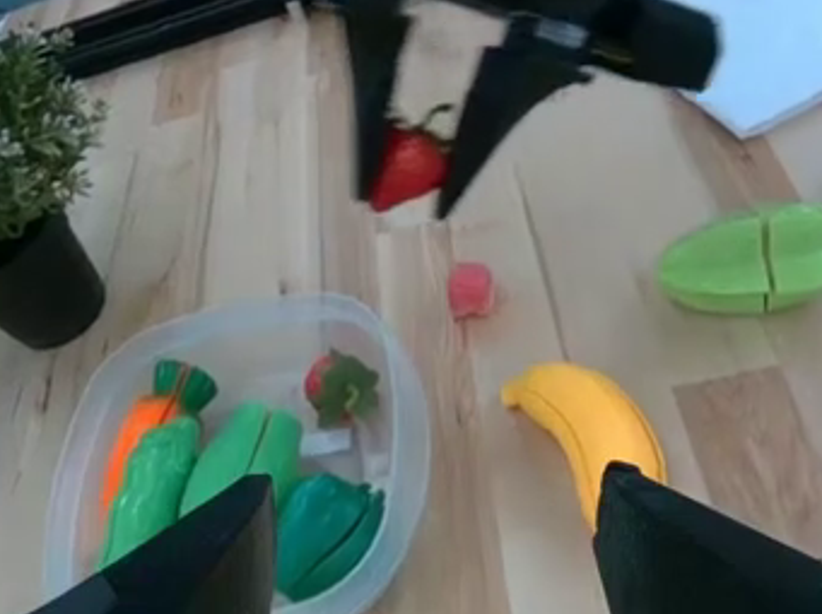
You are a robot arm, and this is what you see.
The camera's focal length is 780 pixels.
[INFO] end effector tip to the small strawberry seen at (411, 176) distance: 22.1 cm
[INFO] end effector tip to the banana seen at (560, 393) distance: 23.9 cm
